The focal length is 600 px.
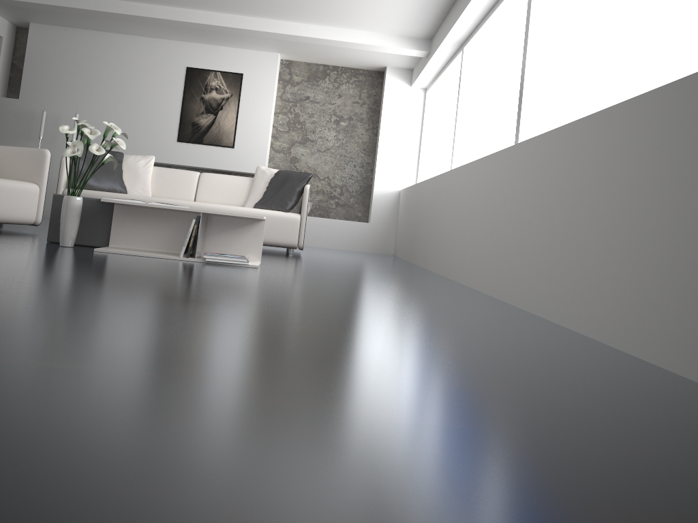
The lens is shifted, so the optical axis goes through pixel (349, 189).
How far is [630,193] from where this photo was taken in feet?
6.72

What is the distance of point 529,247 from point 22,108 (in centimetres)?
714

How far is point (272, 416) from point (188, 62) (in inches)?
296

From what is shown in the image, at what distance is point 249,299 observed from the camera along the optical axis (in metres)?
2.25

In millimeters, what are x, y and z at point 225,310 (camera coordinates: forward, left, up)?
(1920, 396, -388)

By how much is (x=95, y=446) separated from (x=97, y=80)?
25.8ft

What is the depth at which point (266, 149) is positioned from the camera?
790cm

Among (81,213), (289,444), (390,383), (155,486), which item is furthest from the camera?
(81,213)

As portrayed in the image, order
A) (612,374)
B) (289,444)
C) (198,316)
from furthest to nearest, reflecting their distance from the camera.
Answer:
(198,316) → (612,374) → (289,444)

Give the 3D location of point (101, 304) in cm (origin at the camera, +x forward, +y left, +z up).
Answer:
(178, 74, -34)

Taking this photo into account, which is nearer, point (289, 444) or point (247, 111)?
point (289, 444)

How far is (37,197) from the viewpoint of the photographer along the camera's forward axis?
15.2 ft

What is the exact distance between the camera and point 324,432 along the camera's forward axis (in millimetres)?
901

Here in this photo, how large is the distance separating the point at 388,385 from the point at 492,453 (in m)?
0.35

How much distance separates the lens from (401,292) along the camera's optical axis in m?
3.13

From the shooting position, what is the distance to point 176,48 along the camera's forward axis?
7914 millimetres

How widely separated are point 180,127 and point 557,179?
609 centimetres

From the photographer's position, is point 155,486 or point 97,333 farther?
point 97,333

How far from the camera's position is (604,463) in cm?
90

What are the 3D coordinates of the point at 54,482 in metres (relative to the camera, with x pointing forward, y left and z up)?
(0.65, 0.32, -0.32)

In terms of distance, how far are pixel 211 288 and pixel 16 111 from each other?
665 cm

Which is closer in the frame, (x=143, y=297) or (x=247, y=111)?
(x=143, y=297)

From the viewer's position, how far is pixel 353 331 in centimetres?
179
